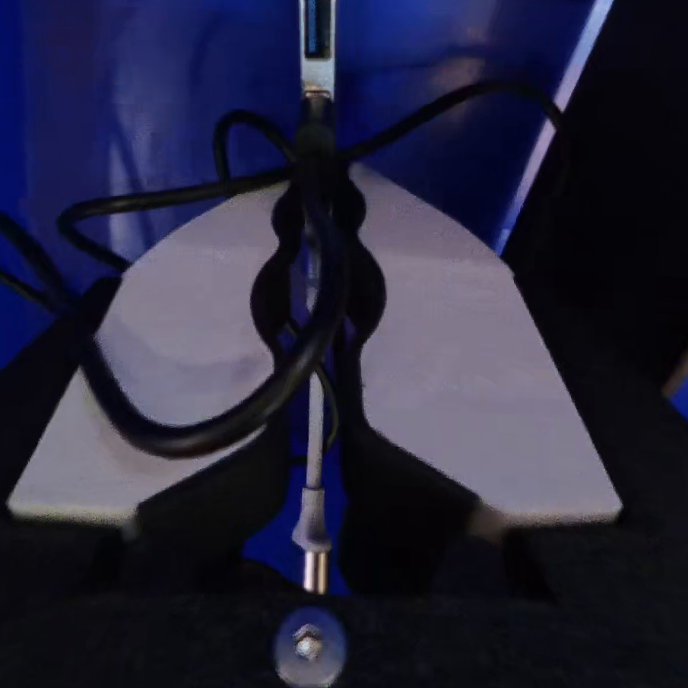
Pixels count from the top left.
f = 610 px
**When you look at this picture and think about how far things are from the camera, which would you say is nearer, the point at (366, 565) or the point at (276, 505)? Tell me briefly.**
Looks like the point at (276, 505).

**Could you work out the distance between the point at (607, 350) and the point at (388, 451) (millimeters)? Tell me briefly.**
Close to 35 mm.

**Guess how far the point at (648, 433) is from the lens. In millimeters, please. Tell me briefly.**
It's 76 mm away.

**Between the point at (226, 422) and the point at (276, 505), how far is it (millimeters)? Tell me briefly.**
Close to 16 mm.

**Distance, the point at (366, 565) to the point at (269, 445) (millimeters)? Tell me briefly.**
That's roughly 97 mm.

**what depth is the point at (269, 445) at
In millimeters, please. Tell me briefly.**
Approximately 74 mm.

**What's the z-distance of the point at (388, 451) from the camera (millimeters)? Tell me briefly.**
The camera is 72 mm from the point at (388, 451).

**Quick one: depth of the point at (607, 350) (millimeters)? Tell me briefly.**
85 mm or so.

